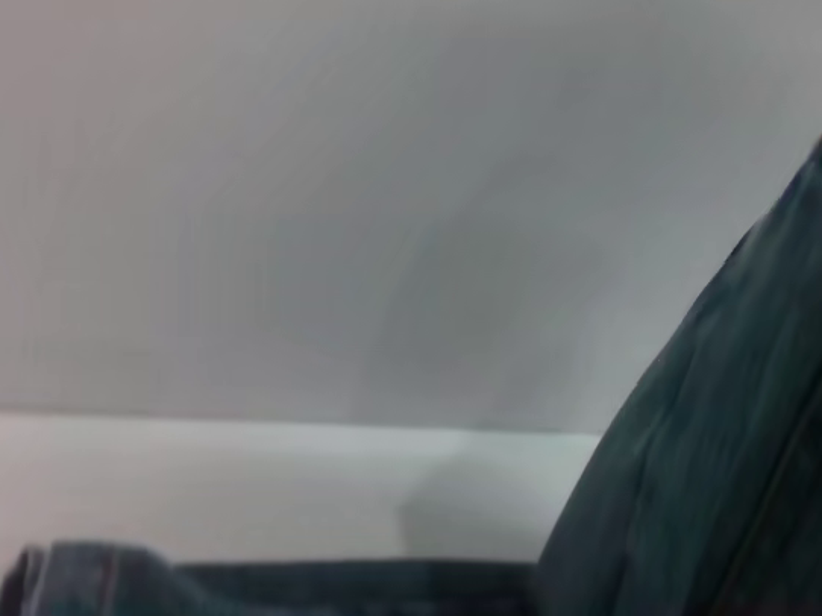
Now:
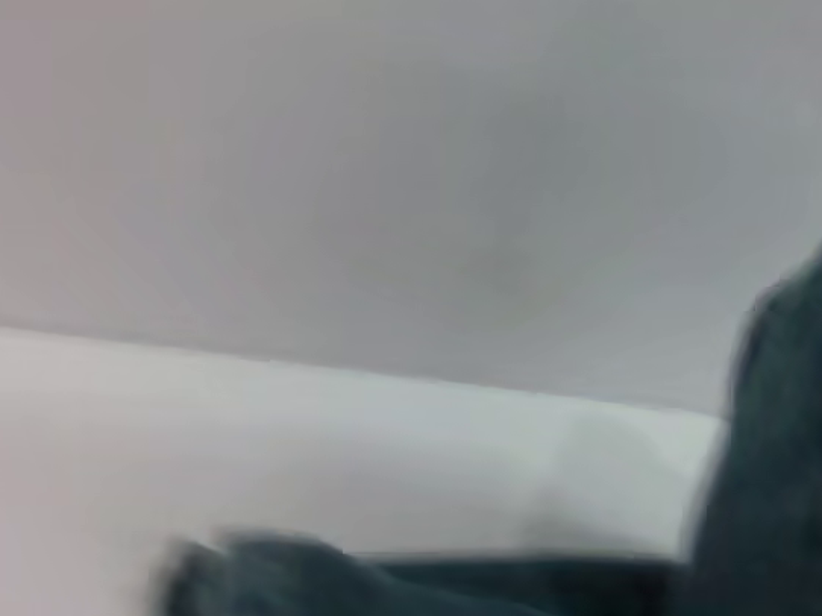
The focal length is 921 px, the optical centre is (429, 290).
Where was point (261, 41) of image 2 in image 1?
[228, 129]
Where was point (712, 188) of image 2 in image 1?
[702, 243]
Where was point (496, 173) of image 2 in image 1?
[480, 242]
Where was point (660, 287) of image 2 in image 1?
[650, 340]
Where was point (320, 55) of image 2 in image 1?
[292, 139]
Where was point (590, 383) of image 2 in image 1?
[580, 435]
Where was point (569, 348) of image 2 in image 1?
[558, 404]
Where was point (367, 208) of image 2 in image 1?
[346, 285]
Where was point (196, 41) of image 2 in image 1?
[157, 133]
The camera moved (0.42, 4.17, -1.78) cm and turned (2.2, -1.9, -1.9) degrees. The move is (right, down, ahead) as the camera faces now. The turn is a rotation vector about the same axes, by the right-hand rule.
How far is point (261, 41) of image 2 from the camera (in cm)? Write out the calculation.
Match in image 1: (228, 129)
Lens distortion: small
Without the rotation = (228, 129) rotated by (-2.2, 1.9, 1.9) degrees = (266, 160)
Shift in y = 160 − 41 = 119 px
Pixels from centre = 160 − 290 = -130 px
Depth = (focal length × move down − pixels from centre × move ahead) / shift = (921 × 4.17 − (-130) × (-1.78)) / 119 = (3840.57 − 231.4) / 119 = 3609.17 / 119 = 30.3 cm
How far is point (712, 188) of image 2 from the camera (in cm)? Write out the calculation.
Match in image 1: (702, 243)
Lens distortion: small
Without the rotation = (702, 243) rotated by (-2.2, 1.9, 1.9) degrees = (736, 288)
Shift in y = 288 − 188 = 100 px
Pixels from centre = 288 − 290 = -2 px
Depth = (focal length × move down − pixels from centre × move ahead) / shift = (921 × 4.17 − (-2) × (-1.78)) / 100 = (3840.57 − 3.56) / 100 = 3837.01 / 100 = 38.4 cm
